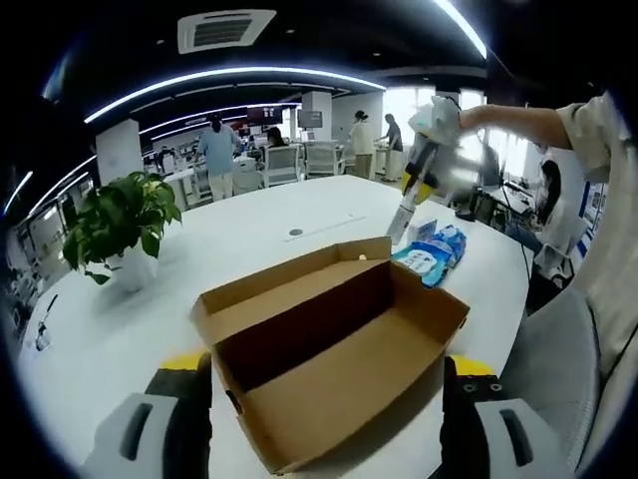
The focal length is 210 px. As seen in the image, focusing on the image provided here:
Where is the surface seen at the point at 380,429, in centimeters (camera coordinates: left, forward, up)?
(-6.3, 18.7, -20.5)

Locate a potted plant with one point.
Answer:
(115,225)

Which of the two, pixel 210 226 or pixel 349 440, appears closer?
pixel 349 440

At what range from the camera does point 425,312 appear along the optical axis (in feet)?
0.976

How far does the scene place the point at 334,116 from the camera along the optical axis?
5.137 m

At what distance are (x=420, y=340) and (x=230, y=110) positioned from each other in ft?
22.525

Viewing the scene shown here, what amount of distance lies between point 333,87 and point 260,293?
5.967m

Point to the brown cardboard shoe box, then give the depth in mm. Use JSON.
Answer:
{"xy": [329, 344], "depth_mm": 297}

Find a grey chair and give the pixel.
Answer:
(558, 369)

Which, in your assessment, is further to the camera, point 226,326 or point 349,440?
point 226,326

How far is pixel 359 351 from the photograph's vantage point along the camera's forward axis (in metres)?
0.286

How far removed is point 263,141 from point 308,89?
3.451 metres

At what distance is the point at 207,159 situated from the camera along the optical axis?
206.7 centimetres

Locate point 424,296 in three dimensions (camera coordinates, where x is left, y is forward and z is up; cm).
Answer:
(-14.5, 29.2, -5.6)

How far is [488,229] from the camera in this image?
2.189 feet

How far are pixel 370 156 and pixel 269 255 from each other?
12.045 feet

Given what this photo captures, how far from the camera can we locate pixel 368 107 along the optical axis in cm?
436.2

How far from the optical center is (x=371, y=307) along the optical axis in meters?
0.342

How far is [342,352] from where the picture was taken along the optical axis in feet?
0.935

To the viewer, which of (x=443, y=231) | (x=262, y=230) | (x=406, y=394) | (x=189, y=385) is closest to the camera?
(x=189, y=385)
